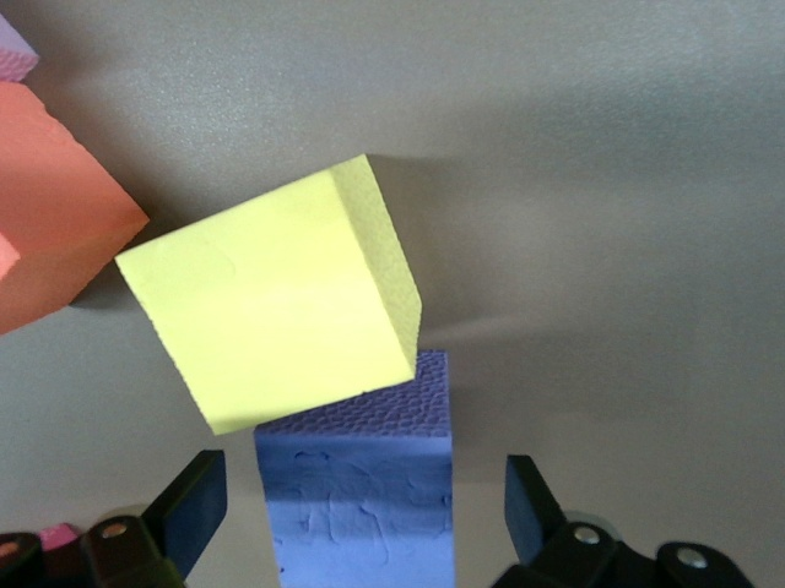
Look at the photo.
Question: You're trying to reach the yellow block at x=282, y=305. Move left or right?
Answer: left

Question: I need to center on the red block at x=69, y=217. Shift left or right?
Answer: left

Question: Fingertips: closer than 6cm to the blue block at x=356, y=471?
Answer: Yes.

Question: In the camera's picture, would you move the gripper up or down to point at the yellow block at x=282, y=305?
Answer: up

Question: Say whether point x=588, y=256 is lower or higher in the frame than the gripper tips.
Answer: Higher.

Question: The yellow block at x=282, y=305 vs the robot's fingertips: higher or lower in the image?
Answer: Higher.

